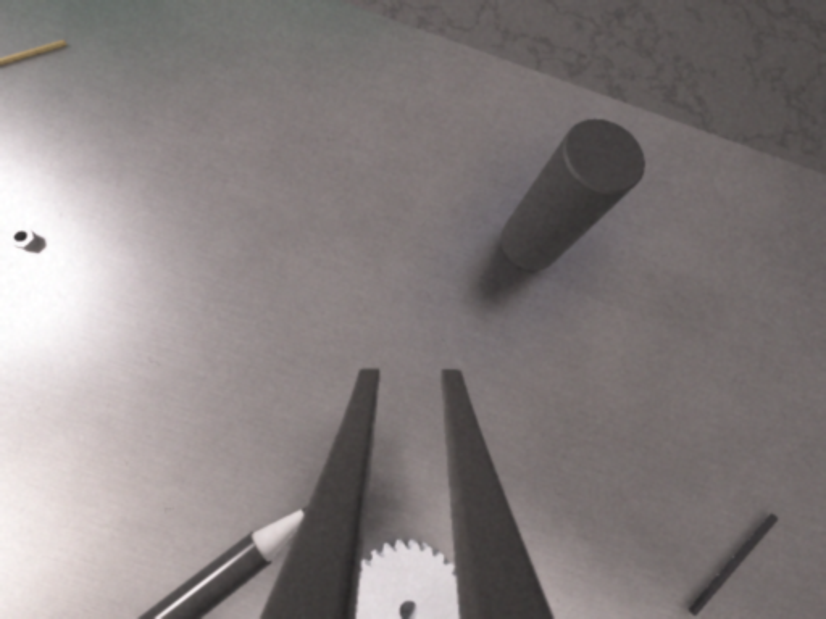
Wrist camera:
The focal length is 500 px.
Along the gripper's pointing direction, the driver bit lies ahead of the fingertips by 3 cm.
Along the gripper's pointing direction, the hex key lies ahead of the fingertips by 18 cm.
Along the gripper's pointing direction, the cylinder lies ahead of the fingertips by 8 cm.
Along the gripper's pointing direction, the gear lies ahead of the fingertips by 1 cm.
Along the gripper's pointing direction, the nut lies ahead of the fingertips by 11 cm.
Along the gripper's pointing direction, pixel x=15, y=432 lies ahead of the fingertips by 5 cm.
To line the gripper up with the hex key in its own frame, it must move 9 cm up.
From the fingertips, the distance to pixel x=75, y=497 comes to 17 cm.
